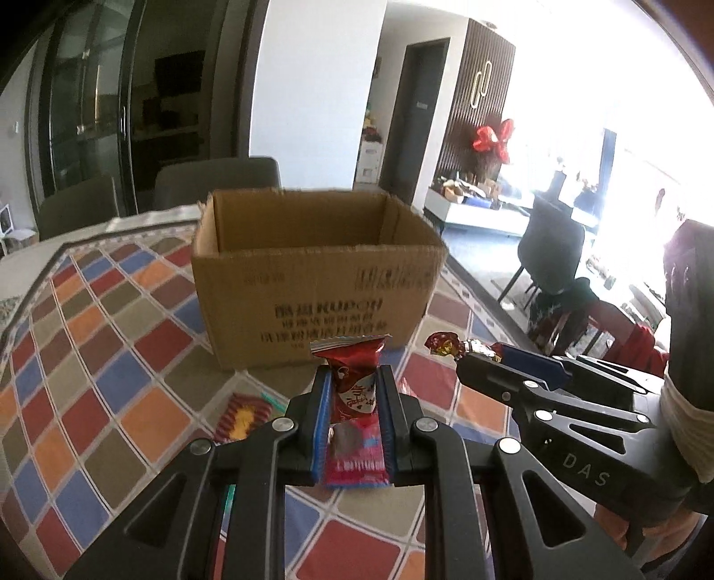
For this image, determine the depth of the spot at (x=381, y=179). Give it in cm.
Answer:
342.8
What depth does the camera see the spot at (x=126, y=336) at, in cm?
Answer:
27.0
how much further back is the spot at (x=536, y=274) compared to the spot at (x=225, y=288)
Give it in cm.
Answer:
104.8
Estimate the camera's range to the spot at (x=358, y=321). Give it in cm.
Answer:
27.4
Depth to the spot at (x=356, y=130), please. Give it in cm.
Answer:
126.7
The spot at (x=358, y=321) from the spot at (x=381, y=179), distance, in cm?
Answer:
360.1
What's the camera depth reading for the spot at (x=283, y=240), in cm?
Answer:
34.0
